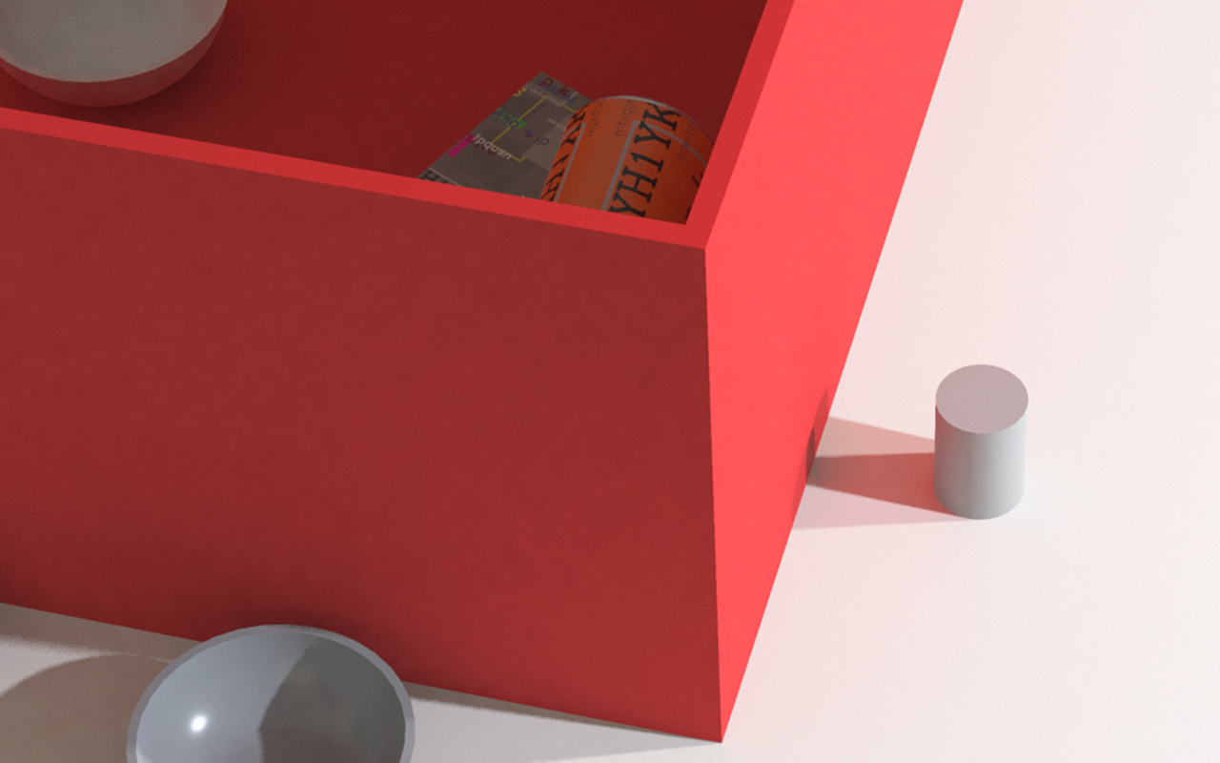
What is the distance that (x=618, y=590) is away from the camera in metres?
1.412

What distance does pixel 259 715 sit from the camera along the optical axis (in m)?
1.460

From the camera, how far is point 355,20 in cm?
167.2

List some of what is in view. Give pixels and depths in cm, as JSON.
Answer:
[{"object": "cylinder", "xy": [980, 442], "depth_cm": 148.2}]

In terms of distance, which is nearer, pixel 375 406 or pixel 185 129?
pixel 375 406

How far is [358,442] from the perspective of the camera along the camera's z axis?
1.393 meters

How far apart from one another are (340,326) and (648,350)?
9.3cm

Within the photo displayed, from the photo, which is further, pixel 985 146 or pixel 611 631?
pixel 985 146

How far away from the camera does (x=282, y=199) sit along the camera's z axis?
1323mm

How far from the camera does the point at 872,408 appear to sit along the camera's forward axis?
60.76 inches

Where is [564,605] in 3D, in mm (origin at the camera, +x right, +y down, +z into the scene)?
(-14, 67, 1424)

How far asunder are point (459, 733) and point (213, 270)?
0.619ft

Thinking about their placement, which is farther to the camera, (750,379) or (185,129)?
(185,129)

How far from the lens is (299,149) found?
5.347 ft

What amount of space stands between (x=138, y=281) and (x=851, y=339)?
29.1 centimetres

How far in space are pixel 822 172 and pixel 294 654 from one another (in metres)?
0.220

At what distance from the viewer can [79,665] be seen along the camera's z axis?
148.4 cm

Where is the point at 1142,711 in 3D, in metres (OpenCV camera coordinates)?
(0.164, 0.101, 1.456)
